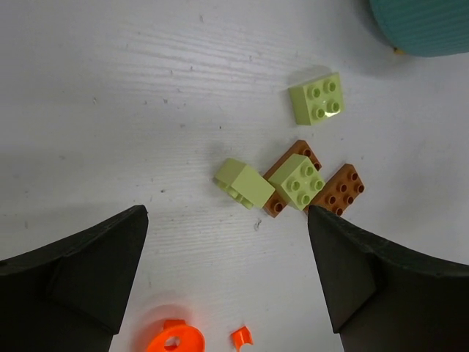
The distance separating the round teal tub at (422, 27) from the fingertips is 21 cm.
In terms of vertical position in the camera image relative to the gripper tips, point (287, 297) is further down.
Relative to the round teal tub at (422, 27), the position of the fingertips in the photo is lower.
